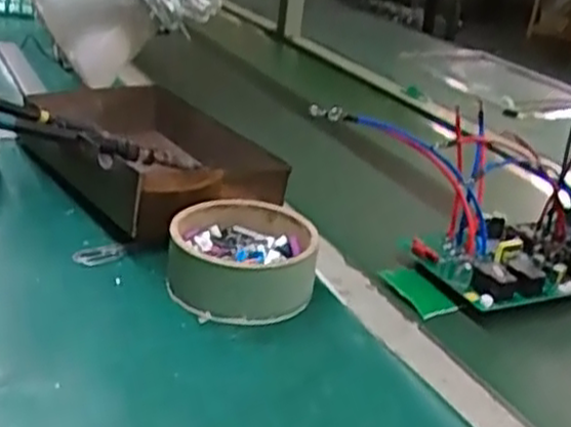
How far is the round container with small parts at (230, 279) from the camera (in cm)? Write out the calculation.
Opposite edges: (167, 262), (317, 262)
True size ≈ 12.5 cm
Size in the image = 317 - 167 = 150 px
Focal length ≈ 750 px
Depth = focal length * true size / size in the image = 750 * 12.5 / 150 = 62.5 cm
